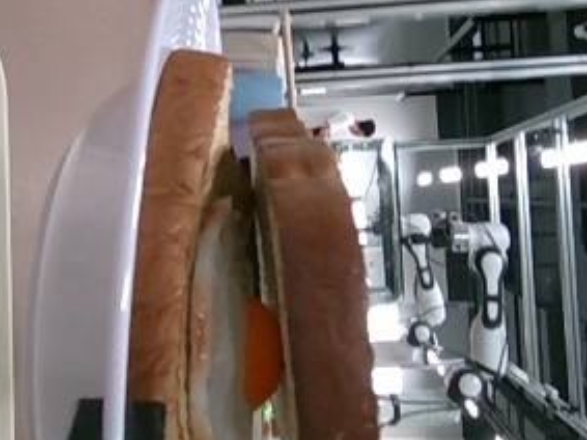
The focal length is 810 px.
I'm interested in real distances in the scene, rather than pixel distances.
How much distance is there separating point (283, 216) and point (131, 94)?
0.048 metres

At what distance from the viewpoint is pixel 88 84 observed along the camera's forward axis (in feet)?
2.254

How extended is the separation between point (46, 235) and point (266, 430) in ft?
0.298

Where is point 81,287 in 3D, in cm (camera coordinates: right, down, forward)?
(-4.4, 1.4, 16.4)

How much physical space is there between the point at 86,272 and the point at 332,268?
60 millimetres

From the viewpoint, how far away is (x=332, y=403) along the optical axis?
0.193 metres

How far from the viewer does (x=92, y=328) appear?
160 millimetres

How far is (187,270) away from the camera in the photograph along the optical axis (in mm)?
195

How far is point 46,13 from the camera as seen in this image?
22.70 inches

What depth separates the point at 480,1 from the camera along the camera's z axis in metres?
1.401

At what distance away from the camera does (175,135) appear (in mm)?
206

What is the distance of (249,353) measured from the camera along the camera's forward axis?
0.214 metres

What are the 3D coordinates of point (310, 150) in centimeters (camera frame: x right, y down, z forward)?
(0.4, -1.9, 22.4)

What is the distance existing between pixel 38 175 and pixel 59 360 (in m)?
0.408

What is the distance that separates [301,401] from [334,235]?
0.040 m

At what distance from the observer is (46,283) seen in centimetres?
17.2

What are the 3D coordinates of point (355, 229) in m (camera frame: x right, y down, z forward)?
(0.014, 0.002, 0.199)
